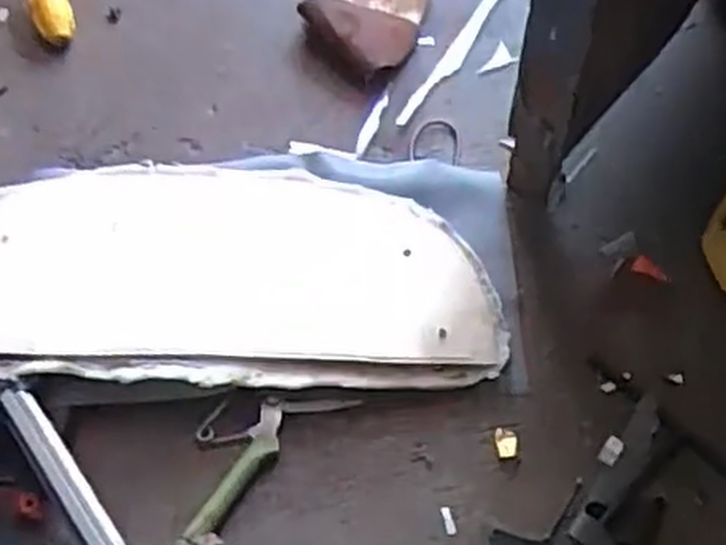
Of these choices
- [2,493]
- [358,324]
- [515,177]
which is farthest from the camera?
[515,177]

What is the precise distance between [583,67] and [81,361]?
1.334 feet

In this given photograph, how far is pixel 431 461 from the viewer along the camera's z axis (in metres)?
0.63

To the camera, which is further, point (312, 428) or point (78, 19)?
point (78, 19)

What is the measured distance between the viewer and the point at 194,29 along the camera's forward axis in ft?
2.70

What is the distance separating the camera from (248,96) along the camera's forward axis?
79.7 centimetres

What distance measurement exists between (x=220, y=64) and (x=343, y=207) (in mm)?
212

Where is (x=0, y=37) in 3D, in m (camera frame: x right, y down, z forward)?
(-0.318, -0.207, 0.815)

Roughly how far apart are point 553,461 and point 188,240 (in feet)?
1.04

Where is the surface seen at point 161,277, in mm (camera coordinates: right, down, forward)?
(-151, 4, 684)

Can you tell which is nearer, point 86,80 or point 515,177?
point 515,177

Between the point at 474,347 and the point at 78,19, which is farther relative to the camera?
the point at 78,19

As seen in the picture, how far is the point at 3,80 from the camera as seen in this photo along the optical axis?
794 mm

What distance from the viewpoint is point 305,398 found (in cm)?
64.0

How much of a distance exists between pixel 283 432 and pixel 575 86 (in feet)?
1.08

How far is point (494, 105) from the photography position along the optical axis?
31.31 inches

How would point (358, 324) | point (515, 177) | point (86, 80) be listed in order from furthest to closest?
point (86, 80)
point (515, 177)
point (358, 324)

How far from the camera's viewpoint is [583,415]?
644 mm

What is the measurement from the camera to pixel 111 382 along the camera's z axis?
625mm

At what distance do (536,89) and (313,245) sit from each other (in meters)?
0.20

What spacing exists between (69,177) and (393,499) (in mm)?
349

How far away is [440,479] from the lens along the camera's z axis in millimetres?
622

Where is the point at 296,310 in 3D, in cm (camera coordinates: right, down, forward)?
(-4.9, 2.8, 66.8)
